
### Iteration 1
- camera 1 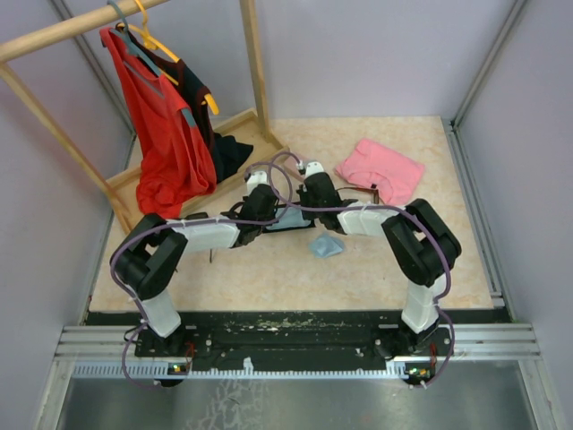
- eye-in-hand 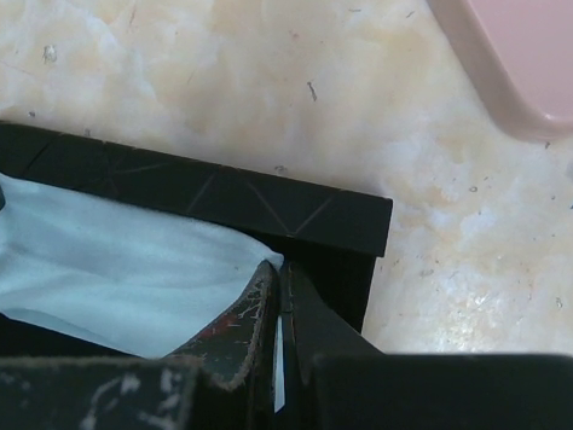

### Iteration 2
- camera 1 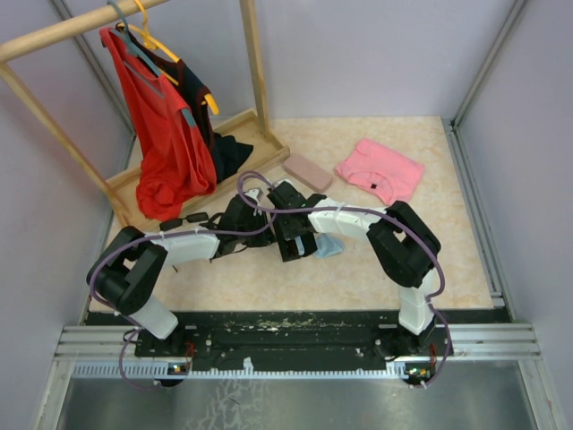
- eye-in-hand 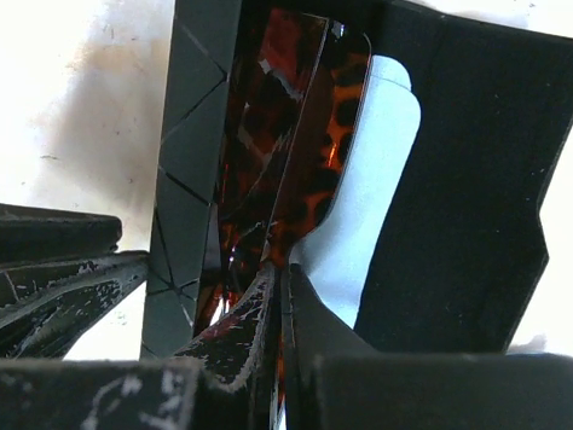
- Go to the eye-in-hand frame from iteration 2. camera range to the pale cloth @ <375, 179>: 143 millimeters.
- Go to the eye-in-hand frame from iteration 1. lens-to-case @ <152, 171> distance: 149 millimeters.
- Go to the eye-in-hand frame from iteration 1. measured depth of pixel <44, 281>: 162 millimeters.
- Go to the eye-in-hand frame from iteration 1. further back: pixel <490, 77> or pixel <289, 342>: Pixel <490, 77>.
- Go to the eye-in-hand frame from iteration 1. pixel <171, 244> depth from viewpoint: 155 millimeters.
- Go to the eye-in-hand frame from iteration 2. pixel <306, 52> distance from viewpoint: 122 millimeters.
